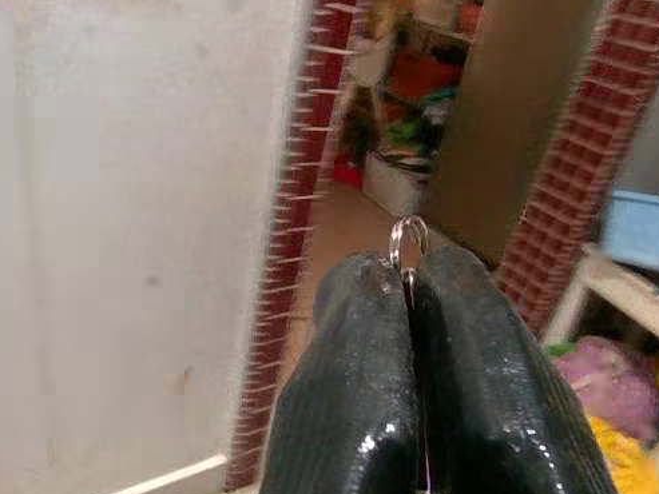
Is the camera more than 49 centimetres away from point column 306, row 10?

Yes.

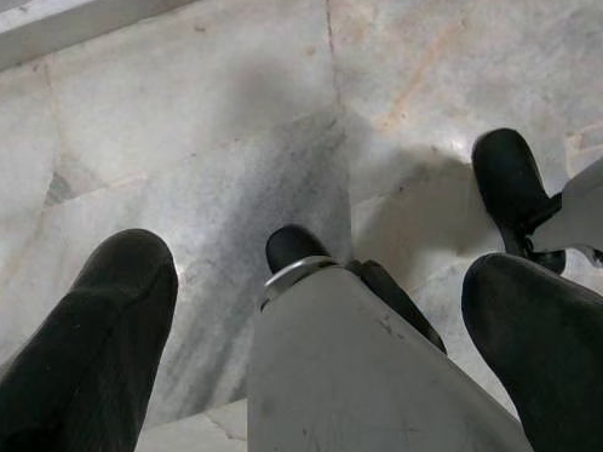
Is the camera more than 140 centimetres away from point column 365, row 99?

No.

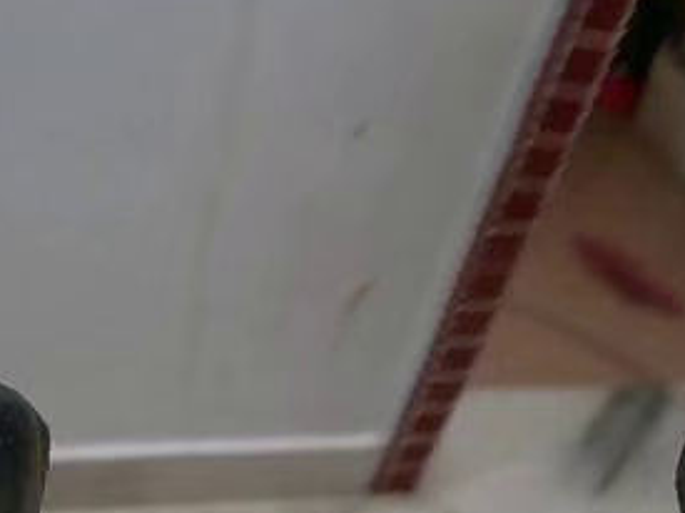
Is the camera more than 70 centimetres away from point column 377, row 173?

Yes.

